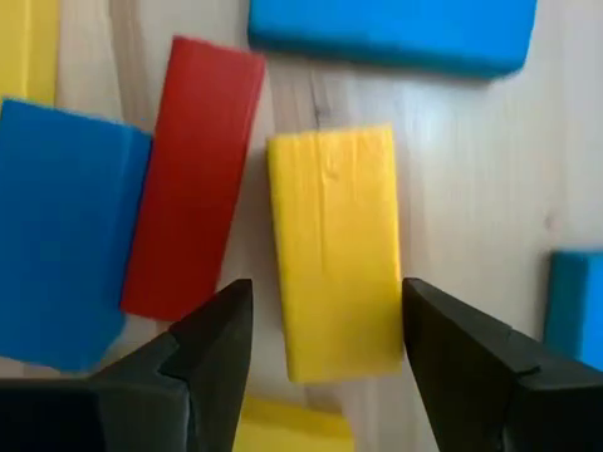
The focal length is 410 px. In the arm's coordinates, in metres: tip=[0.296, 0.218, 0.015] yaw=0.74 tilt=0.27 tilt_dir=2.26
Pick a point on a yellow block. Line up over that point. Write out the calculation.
Yellow block: pixel (334, 249)
Spot straight below the gripper: (326, 298)
Error right in the image ≈ 0.001 m
Error up in the image ≈ 0.016 m
Image right, in the arm's axes = (cos(yaw), sin(yaw)) = (cos(0.74), sin(0.74)) = (0.738, 0.674)
Image up, in the arm's axes = (-sin(yaw), cos(yaw)) = (-0.674, 0.738)
Move = error right × image right + error up × image up = 0.001 × (0.738, 0.674) + 0.016 × (-0.674, 0.738) = (-0.010, 0.012) m
Goal = tip + move = (0.296, 0.218) + (-0.010, 0.012) = (0.286, 0.230) m
Length of the move = √((-0.010)² + 0.012²) = 0.016 m
Lined up already (within 0.02 m)? 0.016 < 0.02, so yes
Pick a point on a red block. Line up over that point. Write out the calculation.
Red block: pixel (191, 173)
Spot straight below the gripper: (326, 298)
Error right in the image ≈ -0.036 m
Error up in the image ≈ 0.034 m
Image right, in the arm's axes = (cos(yaw), sin(yaw)) = (cos(0.74), sin(0.74)) = (0.738, 0.674)
Image up, in the arm's axes = (-sin(yaw), cos(yaw)) = (-0.674, 0.738)
Move = error right × image right + error up × image up = -0.036 × (0.738, 0.674) + 0.034 × (-0.674, 0.738) = (-0.049, 0.001) m
Goal = tip + move = (0.296, 0.218) + (-0.049, 0.001) = (0.247, 0.219) m
Length of the move = √((-0.049)² + 0.001²) = 0.049 m
Lined up already (within 0.02 m)? 0.049 ≥ 0.02, so no
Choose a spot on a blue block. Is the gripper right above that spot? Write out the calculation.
Blue block: pixel (49, 235)
Spot straight below the gripper: (326, 298)
Error right in the image ≈ -0.065 m
Error up in the image ≈ 0.019 m
Image right, in the arm's axes = (cos(yaw), sin(yaw)) = (cos(0.74), sin(0.74)) = (0.738, 0.674)
Image up, in the arm's axes = (-sin(yaw), cos(yaw)) = (-0.674, 0.738)
Move = error right × image right + error up × image up = -0.065 × (0.738, 0.674) + 0.019 × (-0.674, 0.738) = (-0.061, -0.030) m
Goal = tip + move = (0.296, 0.218) + (-0.061, -0.030) = (0.235, 0.188) m
Length of the move = √((-0.061)² + (-0.030)²) = 0.068 m
Lined up (within 0.02 m)? 0.068 ≥ 0.02, so no
